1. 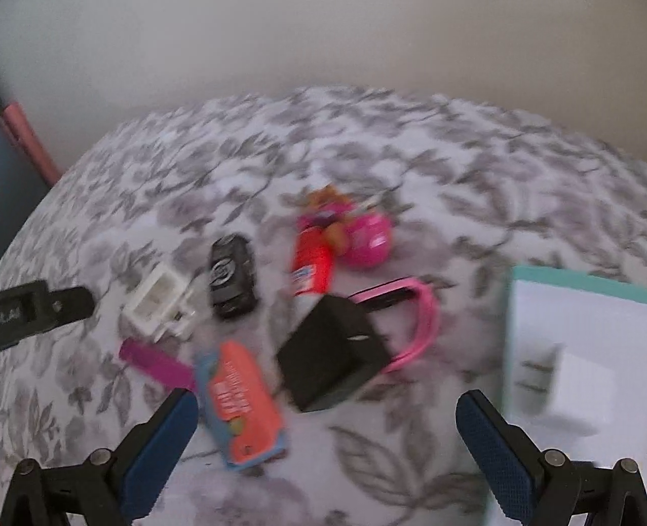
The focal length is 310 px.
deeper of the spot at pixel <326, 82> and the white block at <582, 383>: The spot at pixel <326, 82>.
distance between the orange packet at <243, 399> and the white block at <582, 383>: 180 mm.
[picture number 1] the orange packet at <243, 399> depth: 148 mm.
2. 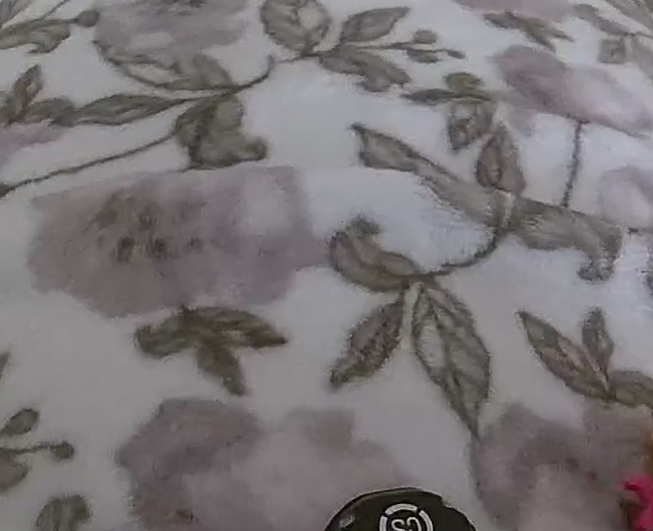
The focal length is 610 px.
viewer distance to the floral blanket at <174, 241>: 155 mm.
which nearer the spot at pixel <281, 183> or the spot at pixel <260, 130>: The spot at pixel <281, 183>.
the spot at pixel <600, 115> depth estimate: 214 mm.
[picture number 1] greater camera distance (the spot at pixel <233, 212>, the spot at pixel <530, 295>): The spot at pixel <233, 212>.
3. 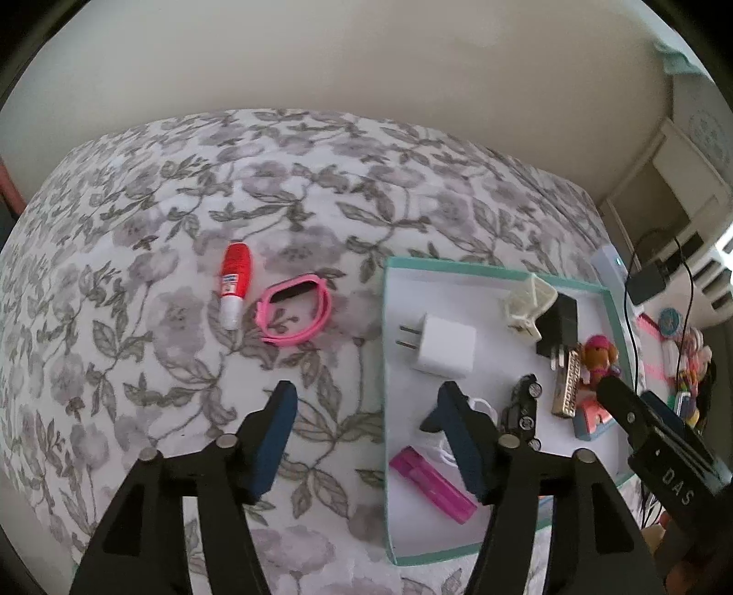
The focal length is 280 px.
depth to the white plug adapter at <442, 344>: 194 mm.
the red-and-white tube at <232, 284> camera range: 204 mm.
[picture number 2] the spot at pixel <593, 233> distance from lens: 172 mm.
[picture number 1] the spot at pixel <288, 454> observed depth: 145 mm.
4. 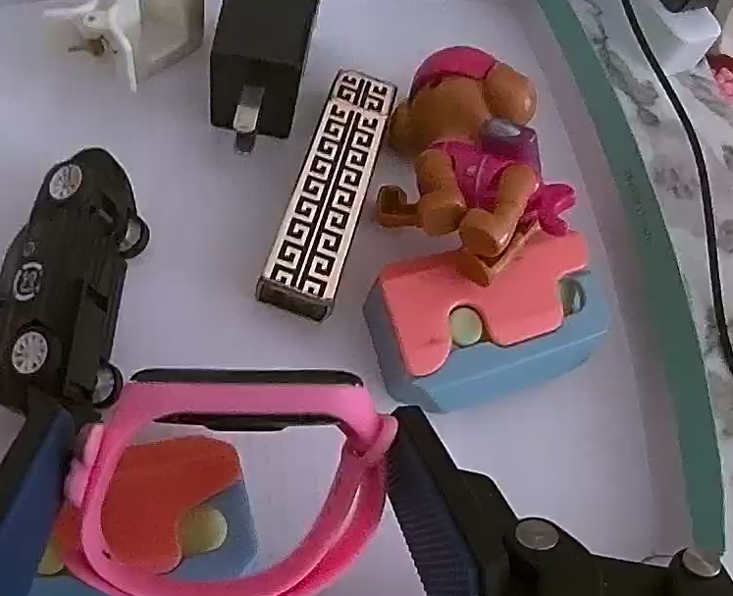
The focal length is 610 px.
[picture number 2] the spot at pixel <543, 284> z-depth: 164 mm.
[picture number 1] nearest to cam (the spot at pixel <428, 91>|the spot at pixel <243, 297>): The spot at pixel <243, 297>.
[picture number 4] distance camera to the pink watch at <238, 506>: 128 mm.
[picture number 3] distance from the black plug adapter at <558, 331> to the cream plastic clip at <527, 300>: 45 mm.
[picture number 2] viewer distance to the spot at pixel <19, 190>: 166 mm.
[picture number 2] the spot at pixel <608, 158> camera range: 199 mm.
